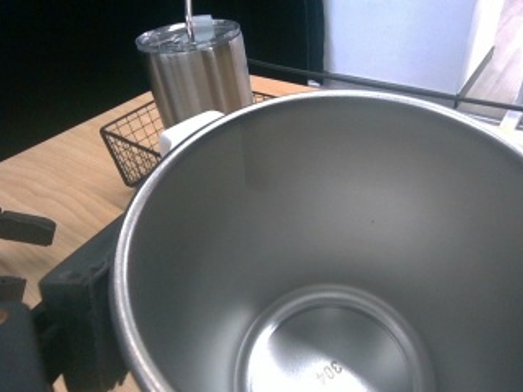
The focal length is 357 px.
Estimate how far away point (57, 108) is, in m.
1.00
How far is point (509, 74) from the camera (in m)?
2.04
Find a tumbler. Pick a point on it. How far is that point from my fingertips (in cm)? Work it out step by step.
Where the fingertips would meet: pixel (331, 215), depth ≈ 11.2 cm
Tumbler: pixel (195, 69), depth ≈ 27.5 cm
Forward = object depth - fingertip depth = 27.5 - 11.2 = 16.3 cm
Right of the fingertips ≈ -9.3 cm
Down from the fingertips ≈ -10.4 cm
Distance = √(forward² + right² + down²) = √(16.3² + (-9.3)² + (-10.4)²) = 21.5 cm
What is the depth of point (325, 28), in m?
1.94
